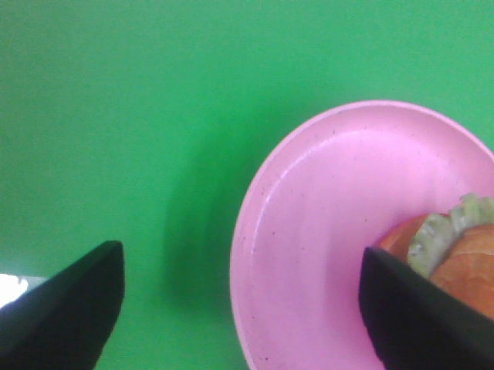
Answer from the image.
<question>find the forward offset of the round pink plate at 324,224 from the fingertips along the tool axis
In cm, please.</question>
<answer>~12.0 centimetres</answer>
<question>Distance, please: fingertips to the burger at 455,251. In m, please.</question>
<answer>~0.135 metres</answer>
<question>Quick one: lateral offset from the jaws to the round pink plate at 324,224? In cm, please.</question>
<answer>right 4.6 centimetres</answer>
